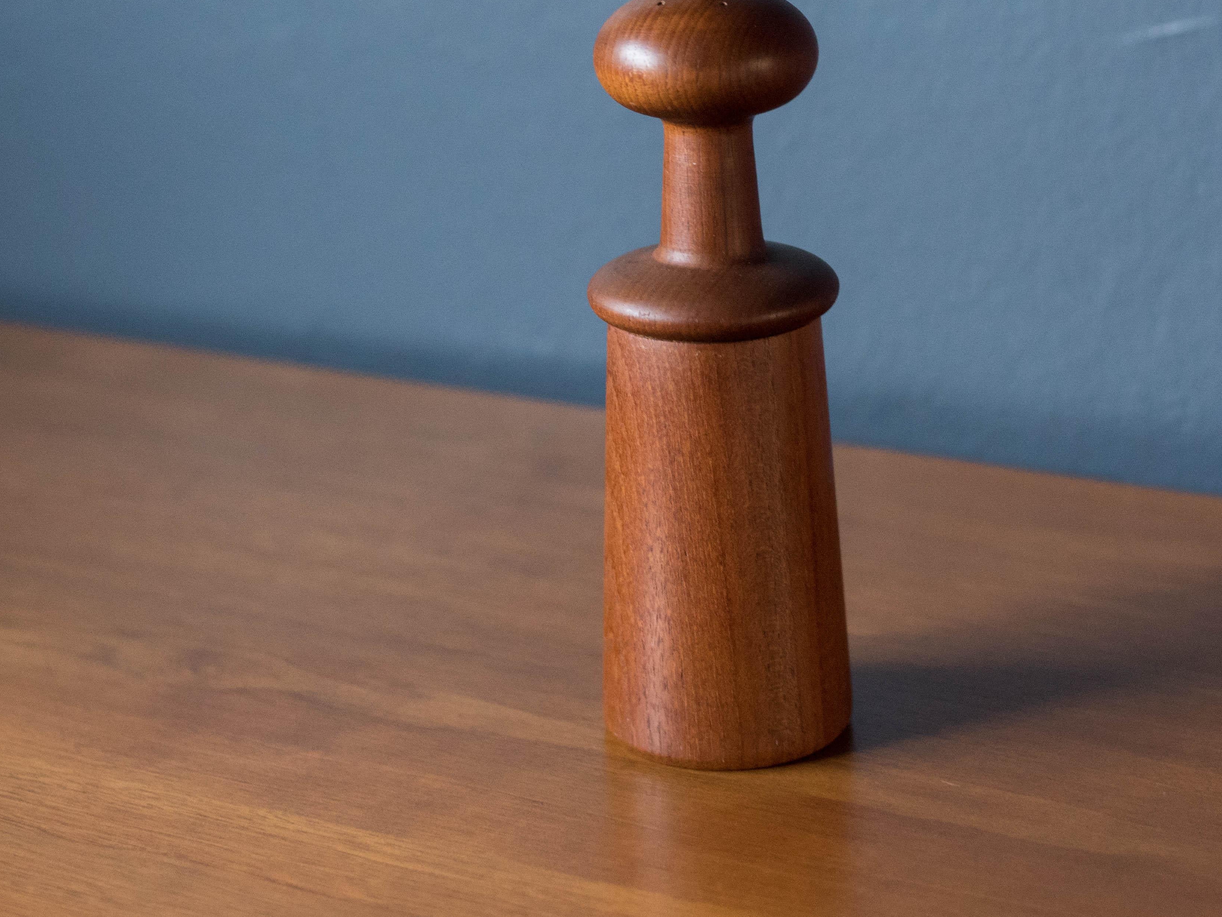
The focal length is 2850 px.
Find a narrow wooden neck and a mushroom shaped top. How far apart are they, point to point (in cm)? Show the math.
Narrow wooden neck: pixel (710, 196), depth ≈ 68.6 cm
Mushroom shaped top: pixel (704, 48), depth ≈ 66.6 cm
Offset across the image ≈ 3.4 cm
Depth offset = 68.6 − 66.6 = 2.0 cm
Straight-line distance = √(offset across the image² + depth offset²) = √(3.4² + 2.0²) = 3.9 cm
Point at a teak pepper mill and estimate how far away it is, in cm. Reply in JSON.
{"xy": [716, 402], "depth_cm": 68.1}
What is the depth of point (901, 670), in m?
0.748
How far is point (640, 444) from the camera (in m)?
0.689
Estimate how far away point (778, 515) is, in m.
0.687
